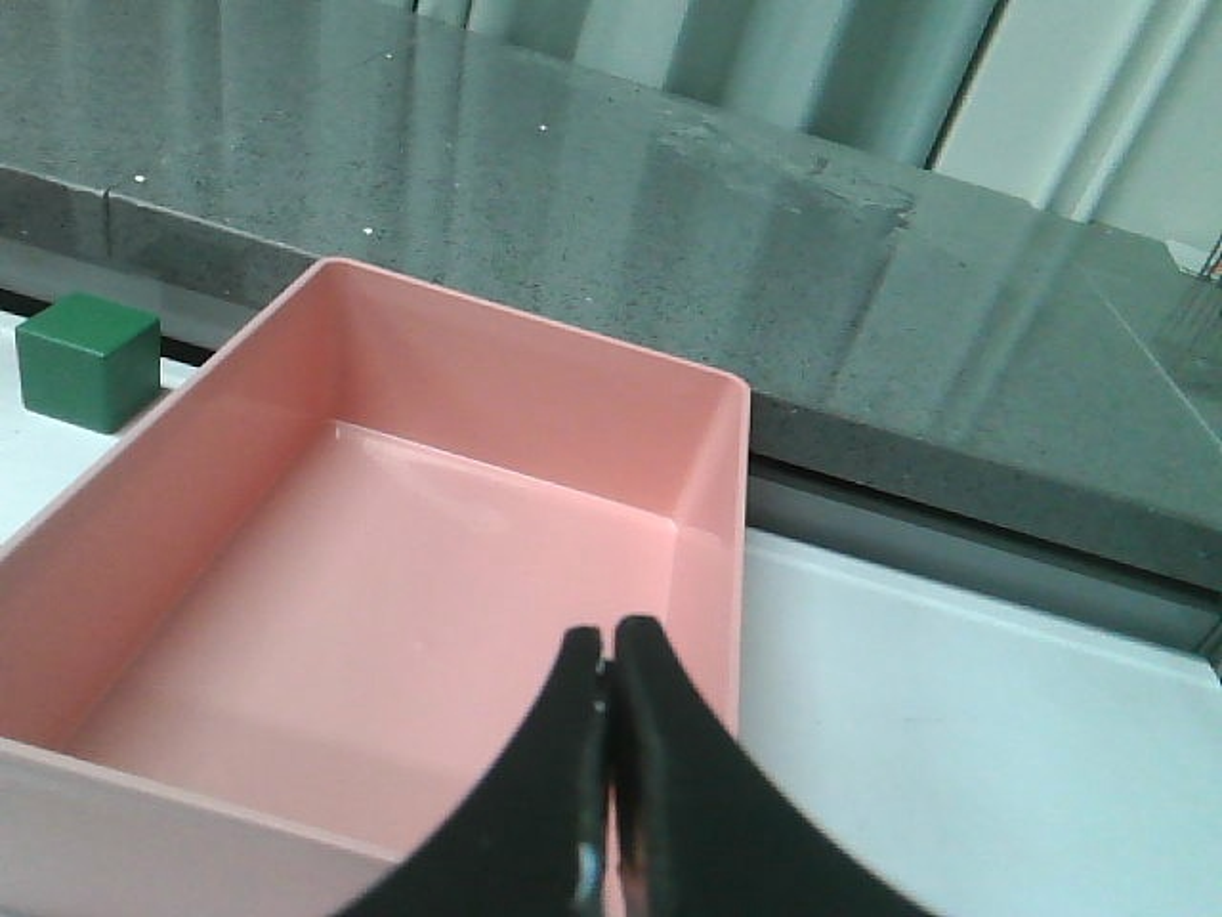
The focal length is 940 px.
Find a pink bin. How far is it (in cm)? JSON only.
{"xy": [287, 619], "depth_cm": 42.4}
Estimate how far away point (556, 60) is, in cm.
106.8
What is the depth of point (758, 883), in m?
0.06
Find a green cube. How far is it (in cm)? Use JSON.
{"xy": [86, 352], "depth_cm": 47.8}
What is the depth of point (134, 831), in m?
0.25
